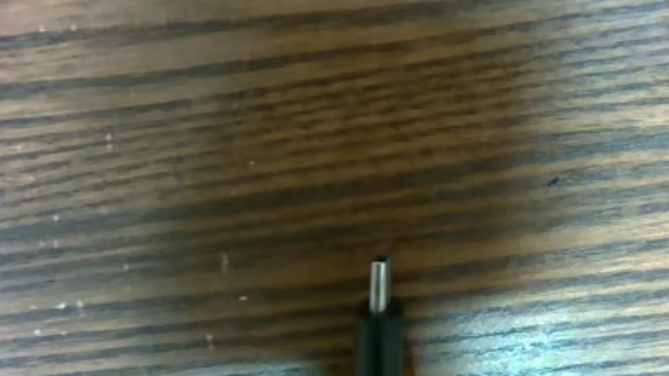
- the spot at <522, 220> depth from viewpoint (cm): 8
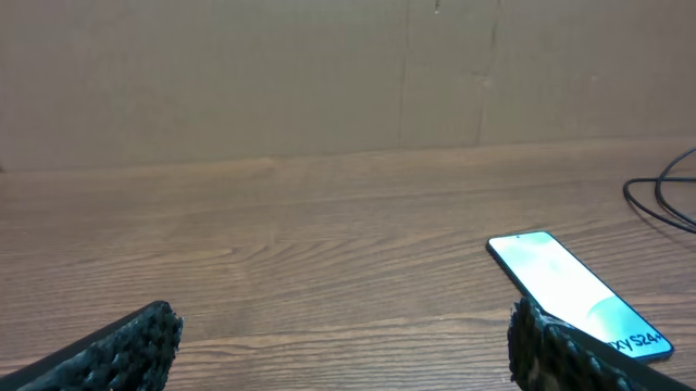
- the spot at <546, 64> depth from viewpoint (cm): 59
